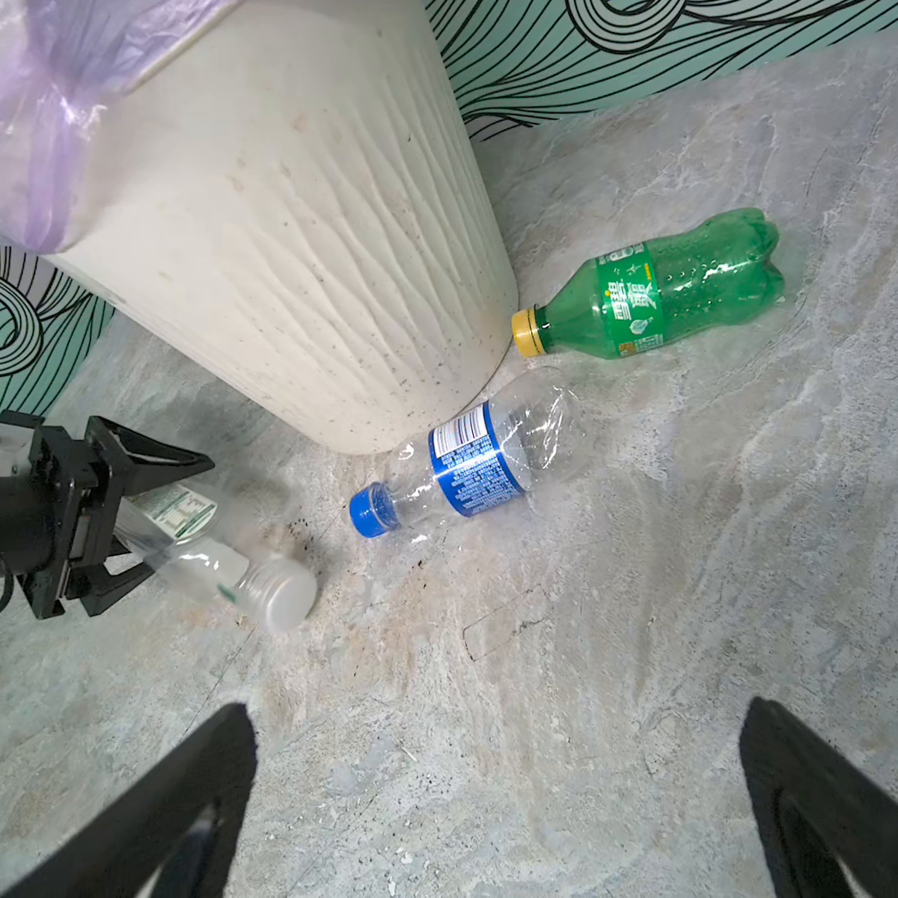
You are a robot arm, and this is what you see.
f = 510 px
Which of the gripper's sides, right or left, faces the green bottle at pixel (677,285) from the wrist camera's view?
=> right
Plotting raw top-origin pixel (x, y) centers on a standard y-up chart, which point sits nearer the chart's bottom, the blue-labelled bottle at pixel (512,447) or the green bottle at pixel (677,285)?
=> the green bottle
In a mirrored copy of the camera image, which side of the blue-labelled bottle at pixel (512,447) would the green bottle at pixel (677,285) appear on: right or left?
=> left
